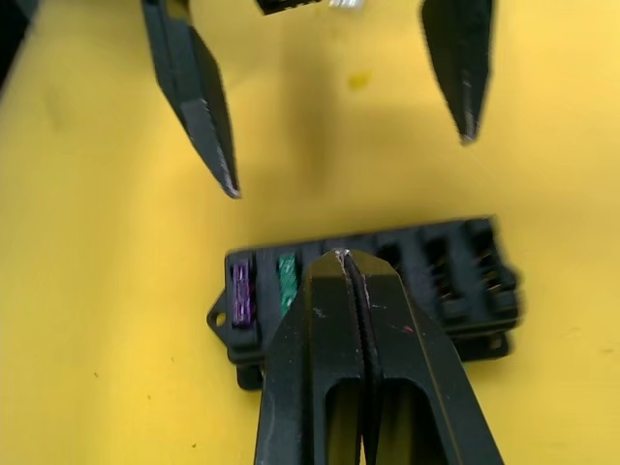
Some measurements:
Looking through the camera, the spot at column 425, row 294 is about 0.117 m away.
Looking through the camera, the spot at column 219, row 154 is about 0.118 m away.
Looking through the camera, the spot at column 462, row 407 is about 0.057 m away.
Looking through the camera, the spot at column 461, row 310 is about 0.111 m away.
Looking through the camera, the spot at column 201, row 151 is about 0.118 m away.
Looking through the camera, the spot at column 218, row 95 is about 0.127 m away.
